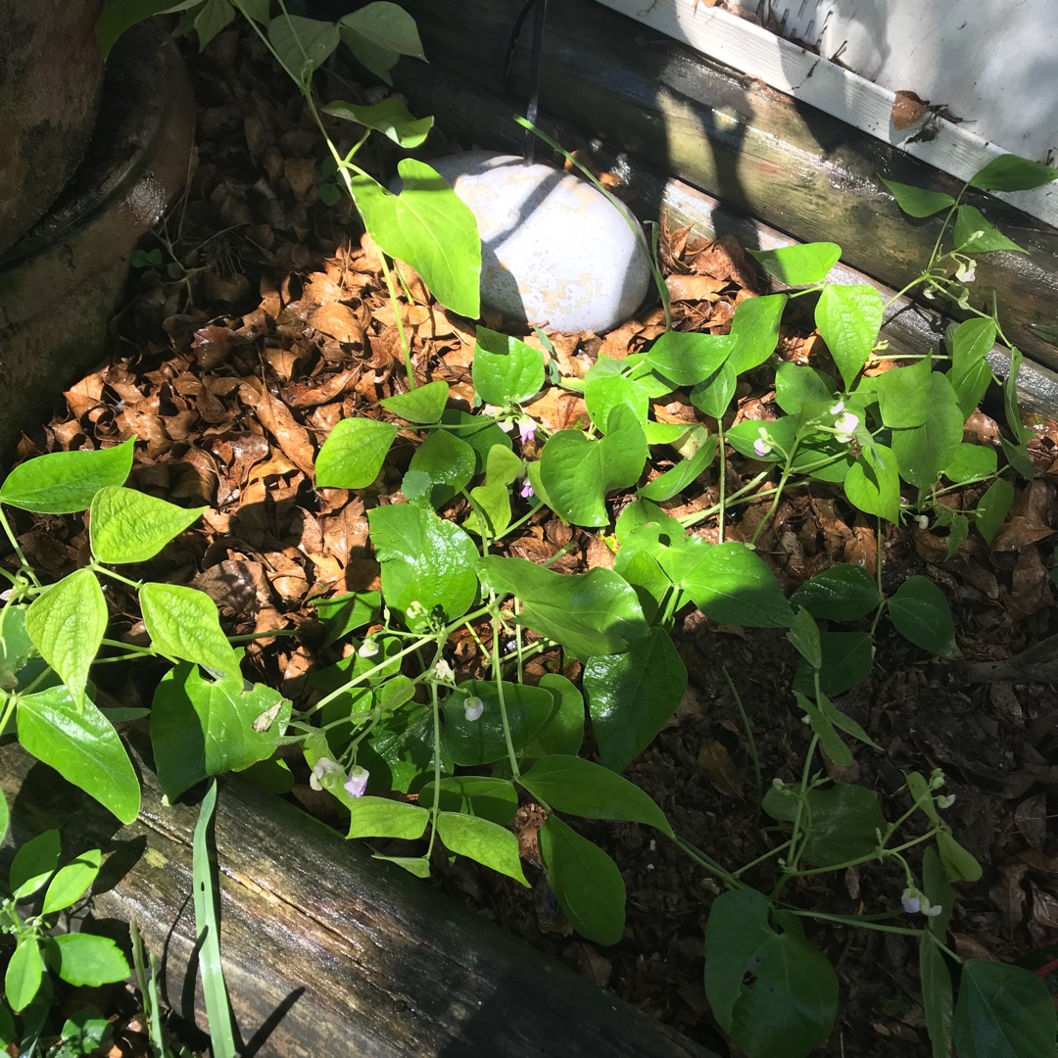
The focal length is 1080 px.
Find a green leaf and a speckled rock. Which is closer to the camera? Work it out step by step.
Green leaf: at (570, 604), depth ≈ 61.0 cm
Speckled rock: at (548, 243), depth ≈ 83.1 cm
Compare the depths: 61.0 < 83.1
Closer to the camera: green leaf
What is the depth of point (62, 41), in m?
0.692
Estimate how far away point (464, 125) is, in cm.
94.7
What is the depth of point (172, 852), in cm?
57.7
